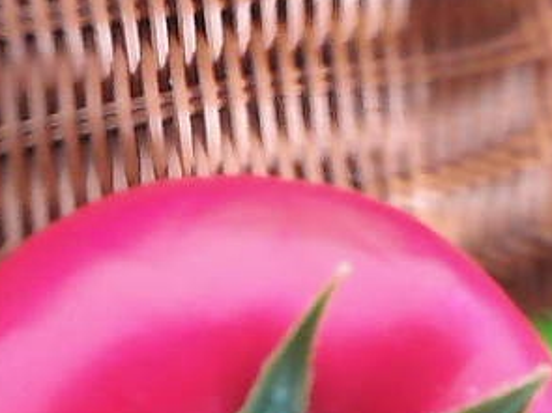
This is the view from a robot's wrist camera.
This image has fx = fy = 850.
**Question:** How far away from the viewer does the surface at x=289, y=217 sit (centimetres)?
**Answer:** Approximately 8.1 cm

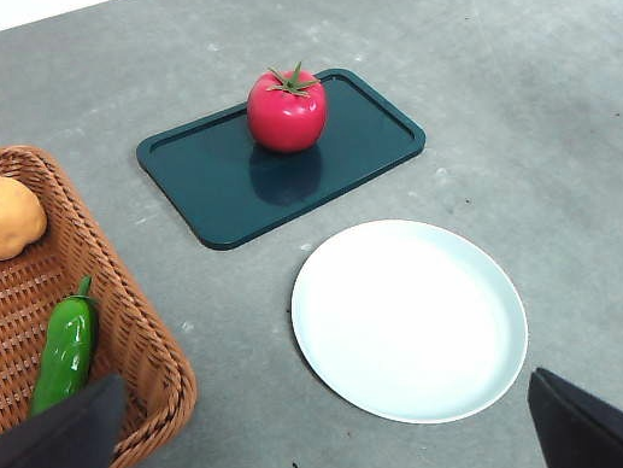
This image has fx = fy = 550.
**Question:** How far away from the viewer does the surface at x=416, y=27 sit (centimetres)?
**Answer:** Approximately 74.5 cm

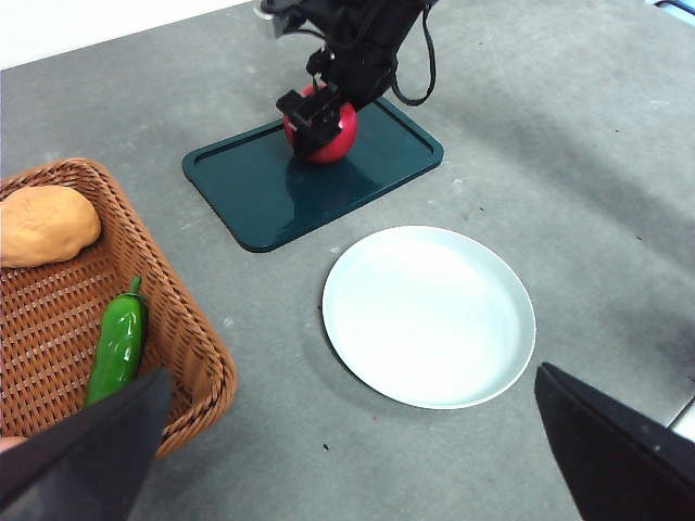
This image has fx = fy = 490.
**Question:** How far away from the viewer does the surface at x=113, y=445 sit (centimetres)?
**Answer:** Approximately 9.7 cm

